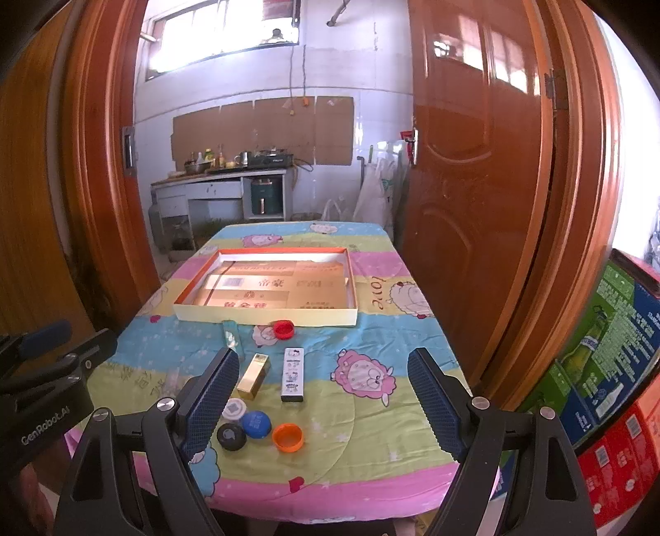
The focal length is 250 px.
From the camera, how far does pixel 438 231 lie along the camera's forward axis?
0.88m

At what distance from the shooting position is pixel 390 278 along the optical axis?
0.51m

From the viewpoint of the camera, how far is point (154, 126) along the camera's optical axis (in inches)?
72.86

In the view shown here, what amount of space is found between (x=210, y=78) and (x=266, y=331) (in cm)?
260.9

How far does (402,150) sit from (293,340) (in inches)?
87.29

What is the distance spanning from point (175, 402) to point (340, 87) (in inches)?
96.61

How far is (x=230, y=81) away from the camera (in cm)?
170.2

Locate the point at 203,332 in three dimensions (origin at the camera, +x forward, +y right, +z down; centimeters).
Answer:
(35.7, -18.8, 7.8)

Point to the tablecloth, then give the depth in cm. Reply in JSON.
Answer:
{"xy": [371, 445], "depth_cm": 21.3}

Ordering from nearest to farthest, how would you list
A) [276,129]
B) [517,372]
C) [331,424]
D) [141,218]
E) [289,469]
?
[289,469] < [331,424] < [141,218] < [517,372] < [276,129]

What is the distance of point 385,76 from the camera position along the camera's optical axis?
168.5 cm

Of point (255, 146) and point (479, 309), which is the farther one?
point (255, 146)

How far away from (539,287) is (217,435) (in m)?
0.63

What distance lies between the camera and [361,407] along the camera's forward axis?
0.26 metres

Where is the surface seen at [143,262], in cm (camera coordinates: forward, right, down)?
(42.1, -37.1, -4.0)

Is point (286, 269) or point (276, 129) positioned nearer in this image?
point (286, 269)

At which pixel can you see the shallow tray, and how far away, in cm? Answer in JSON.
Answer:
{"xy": [264, 318], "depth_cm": 37.0}

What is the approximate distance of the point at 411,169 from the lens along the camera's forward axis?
111.1 centimetres

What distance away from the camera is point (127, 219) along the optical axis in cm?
35.4
